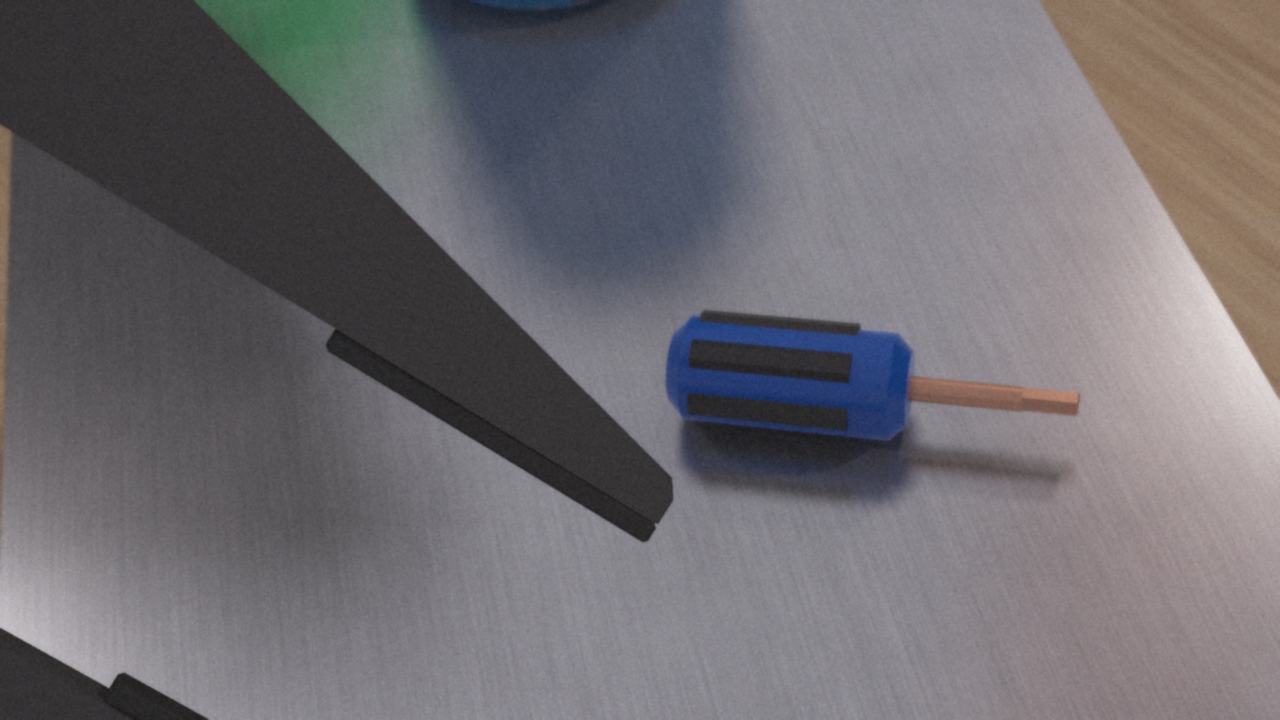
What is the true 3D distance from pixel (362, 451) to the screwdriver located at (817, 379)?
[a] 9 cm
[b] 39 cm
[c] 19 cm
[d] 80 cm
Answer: [a]
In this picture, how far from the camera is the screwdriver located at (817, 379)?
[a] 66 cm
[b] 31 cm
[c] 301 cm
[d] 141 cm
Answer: [b]
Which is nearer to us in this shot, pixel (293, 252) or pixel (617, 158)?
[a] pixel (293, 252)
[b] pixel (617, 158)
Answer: [a]
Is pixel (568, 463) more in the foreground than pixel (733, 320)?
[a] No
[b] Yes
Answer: [b]
